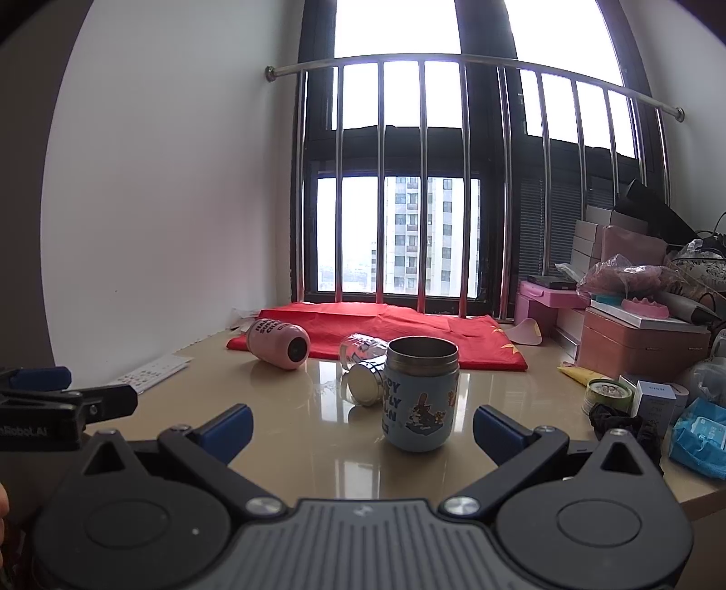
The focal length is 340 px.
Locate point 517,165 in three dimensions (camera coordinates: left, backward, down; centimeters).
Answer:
(-48.5, -90.5, -51.4)

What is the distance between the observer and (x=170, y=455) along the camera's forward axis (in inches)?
2.80

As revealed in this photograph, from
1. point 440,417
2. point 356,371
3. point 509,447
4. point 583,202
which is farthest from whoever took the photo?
point 583,202

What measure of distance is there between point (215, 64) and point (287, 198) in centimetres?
54.6

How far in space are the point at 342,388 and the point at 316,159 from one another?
32.83 inches

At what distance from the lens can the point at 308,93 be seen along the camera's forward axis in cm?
96.8

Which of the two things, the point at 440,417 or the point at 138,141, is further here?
the point at 138,141

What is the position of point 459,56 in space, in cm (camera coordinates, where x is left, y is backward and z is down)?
(-30.2, -77.9, -86.1)

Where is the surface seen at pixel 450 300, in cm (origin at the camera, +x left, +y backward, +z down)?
(-26.8, -103.2, -8.7)

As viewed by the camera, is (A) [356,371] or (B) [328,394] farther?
(B) [328,394]

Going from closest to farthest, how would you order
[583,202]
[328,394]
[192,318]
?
[328,394]
[192,318]
[583,202]

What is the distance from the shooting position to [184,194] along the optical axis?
646 mm

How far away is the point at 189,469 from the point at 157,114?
752 millimetres

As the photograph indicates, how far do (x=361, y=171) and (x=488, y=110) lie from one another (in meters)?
0.474

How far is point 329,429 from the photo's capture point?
1.326 ft

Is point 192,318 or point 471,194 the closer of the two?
point 192,318

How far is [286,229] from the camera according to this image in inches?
44.16

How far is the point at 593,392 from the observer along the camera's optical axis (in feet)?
1.300

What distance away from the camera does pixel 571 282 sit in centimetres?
75.5

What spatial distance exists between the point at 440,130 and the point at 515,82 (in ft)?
1.162

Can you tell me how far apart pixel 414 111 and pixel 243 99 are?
1.747ft

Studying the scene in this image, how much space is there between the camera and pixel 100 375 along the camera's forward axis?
0.456 metres

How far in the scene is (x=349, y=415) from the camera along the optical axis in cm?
43.7
